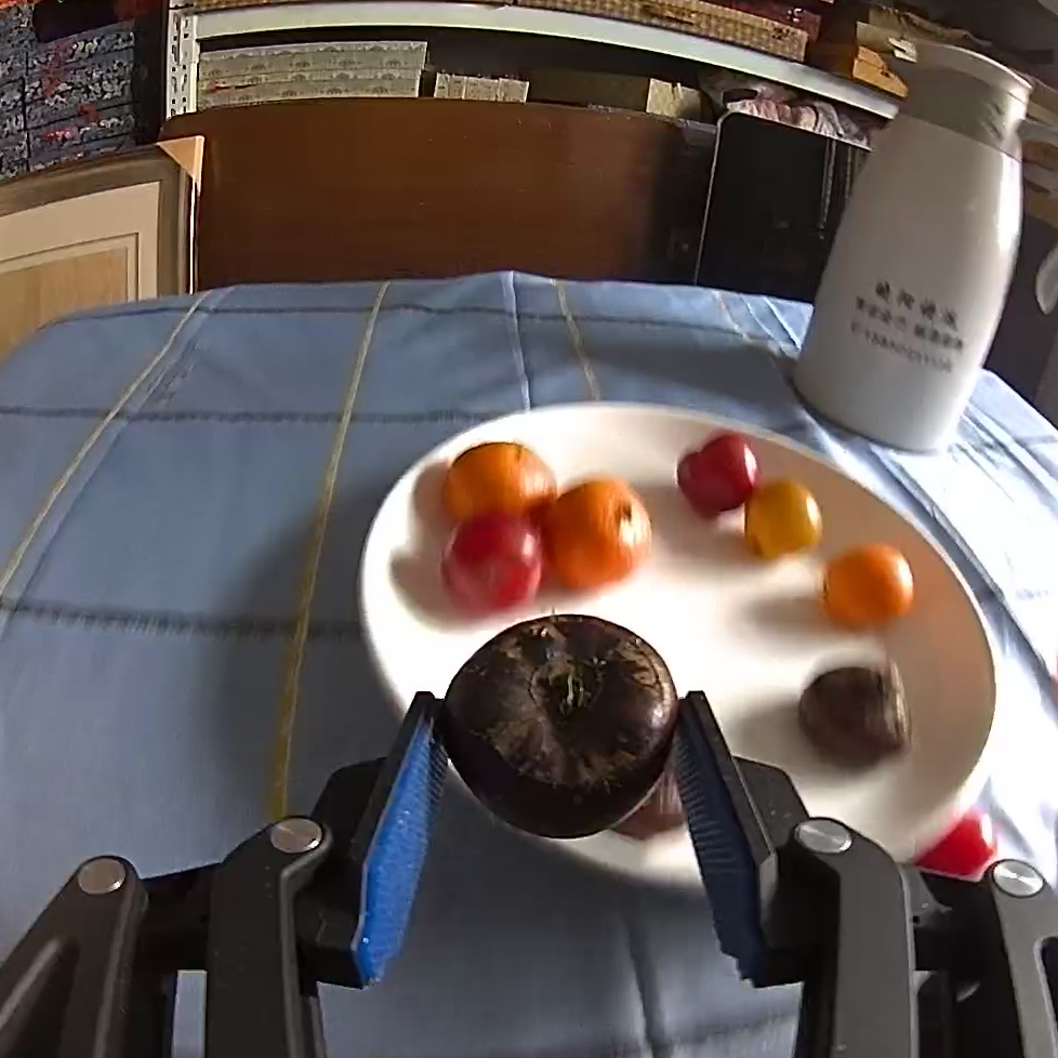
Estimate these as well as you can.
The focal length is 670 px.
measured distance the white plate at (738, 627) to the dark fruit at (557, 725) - 17.7 cm.
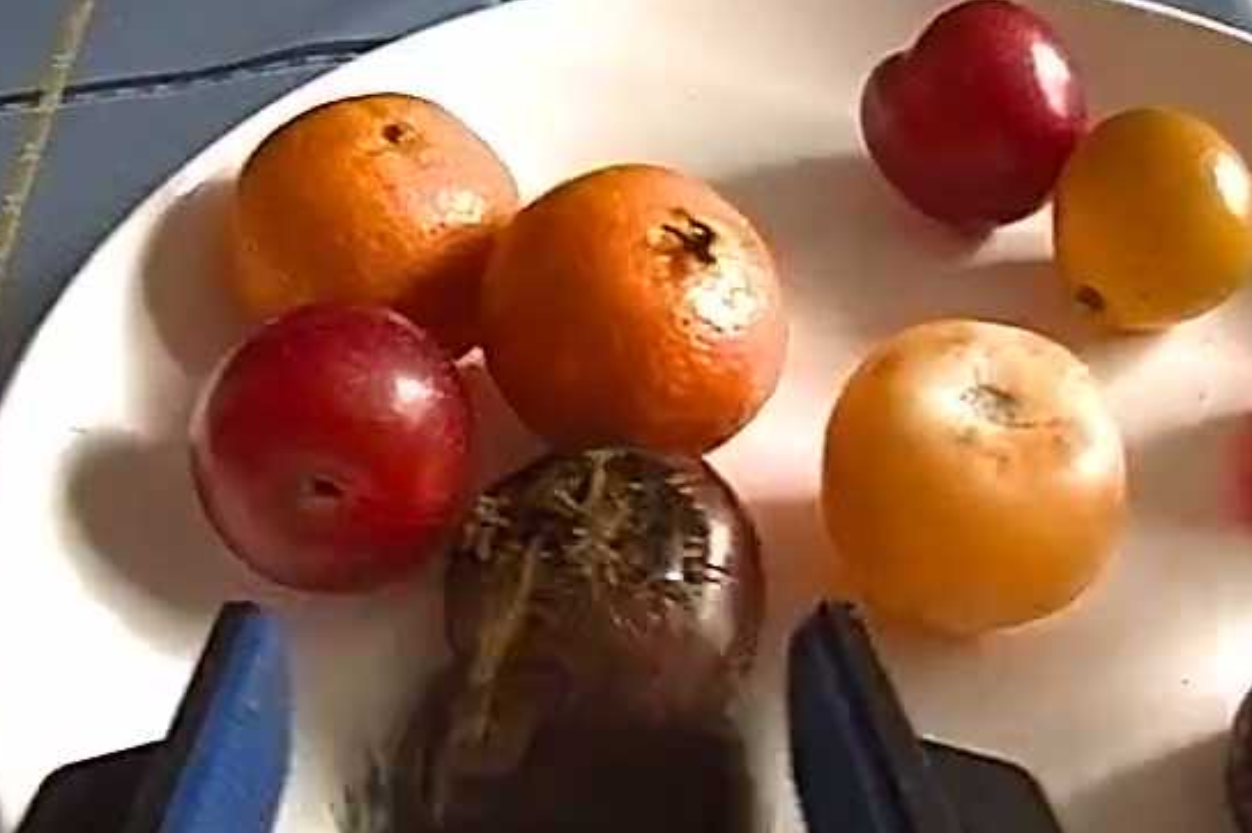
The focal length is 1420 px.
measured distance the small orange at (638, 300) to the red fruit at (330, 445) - 4.5 cm.
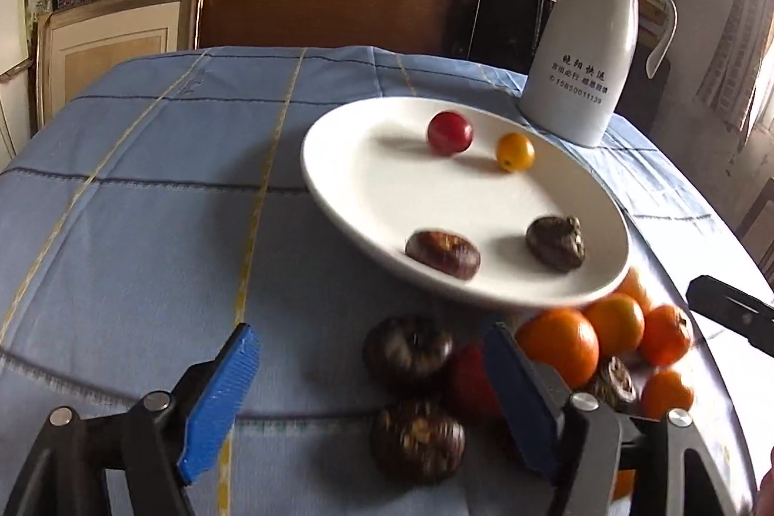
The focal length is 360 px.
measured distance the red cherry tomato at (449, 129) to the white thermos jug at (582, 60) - 25.1 cm.
